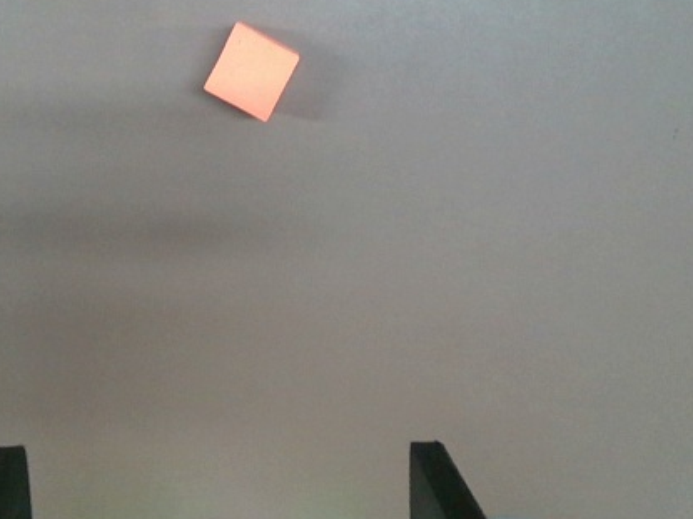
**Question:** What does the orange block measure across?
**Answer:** 0.059 m.

